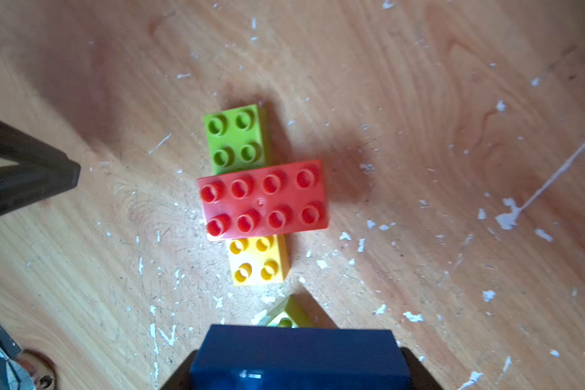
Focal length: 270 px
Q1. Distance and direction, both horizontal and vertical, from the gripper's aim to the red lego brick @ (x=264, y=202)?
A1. Left 1.9 centimeters; up 3.1 centimeters.

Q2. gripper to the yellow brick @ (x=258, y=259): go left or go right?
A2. Left.

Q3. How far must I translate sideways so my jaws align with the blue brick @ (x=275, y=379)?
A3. Left 0.7 centimeters.

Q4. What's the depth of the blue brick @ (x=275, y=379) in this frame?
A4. 7.0 centimeters.

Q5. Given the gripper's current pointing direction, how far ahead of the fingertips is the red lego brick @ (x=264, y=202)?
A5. 5.9 centimeters.

